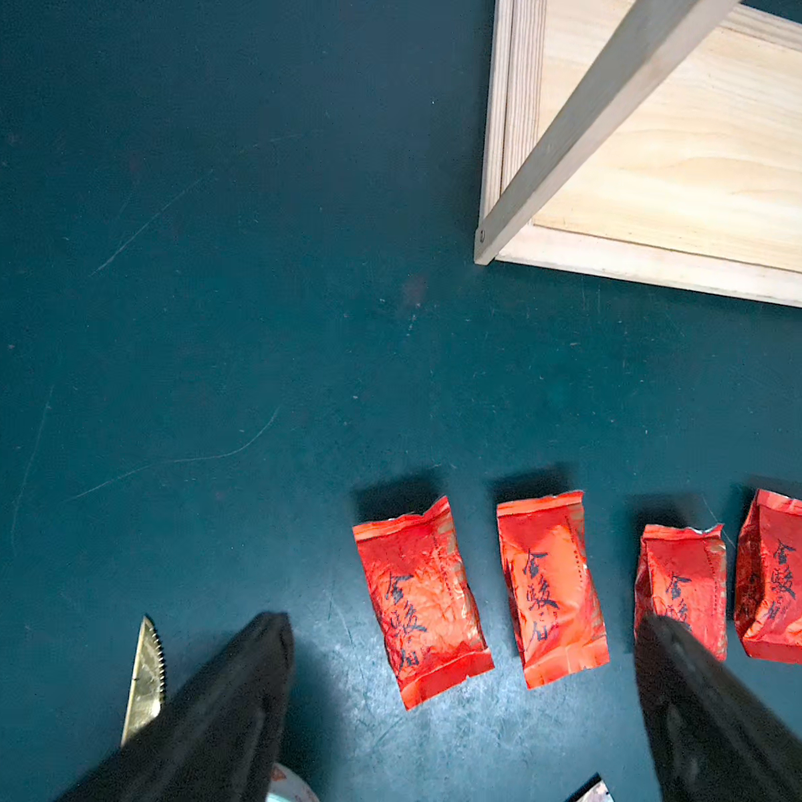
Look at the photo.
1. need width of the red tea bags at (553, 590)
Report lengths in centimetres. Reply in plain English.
Maybe 5.0 cm.
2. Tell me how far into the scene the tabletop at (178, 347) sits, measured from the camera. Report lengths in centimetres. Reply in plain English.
Roughly 24.1 cm.
